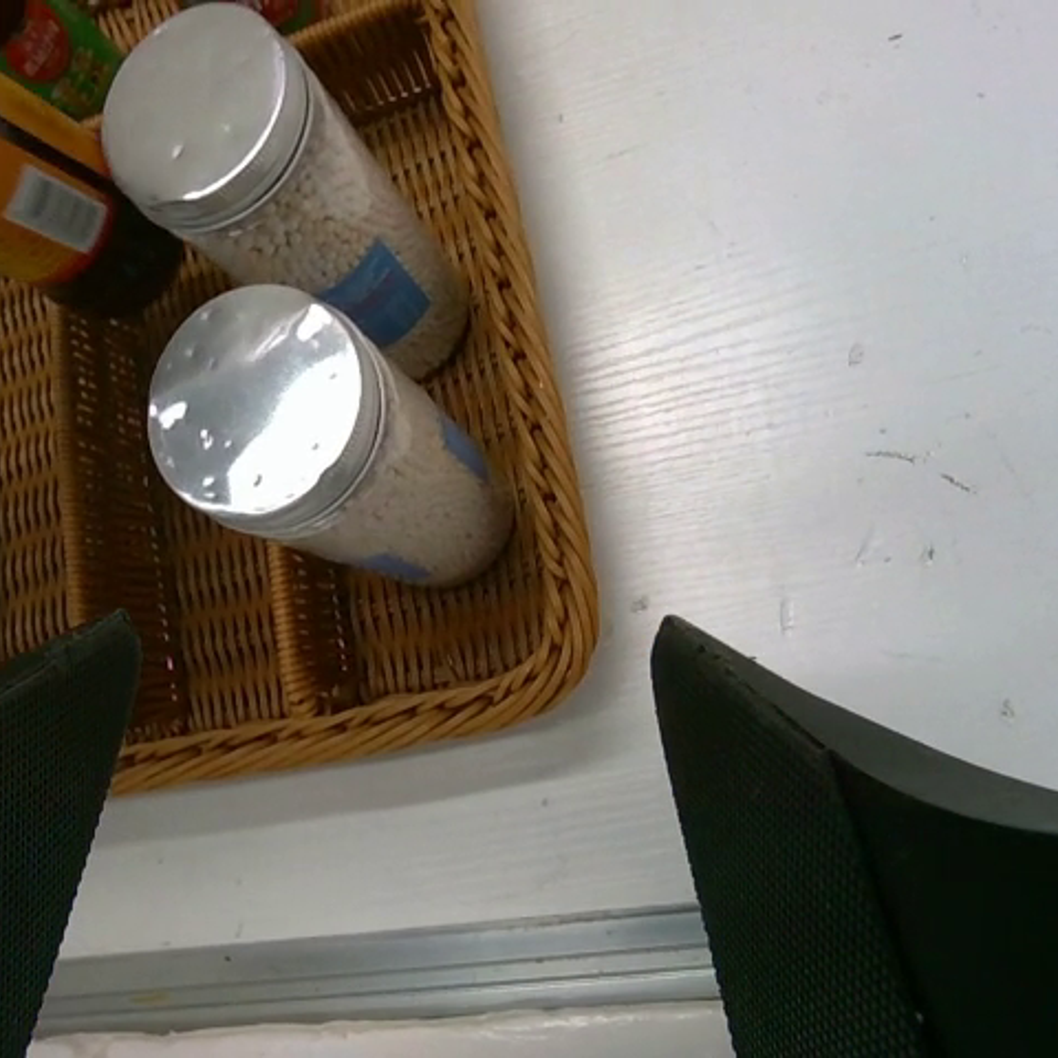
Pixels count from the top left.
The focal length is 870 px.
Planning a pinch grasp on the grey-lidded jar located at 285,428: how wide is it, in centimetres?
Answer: approx. 5.4 centimetres
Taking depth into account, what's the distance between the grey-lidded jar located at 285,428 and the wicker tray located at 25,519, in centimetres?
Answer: approx. 26.6 centimetres
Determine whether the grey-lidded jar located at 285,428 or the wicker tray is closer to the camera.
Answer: the grey-lidded jar
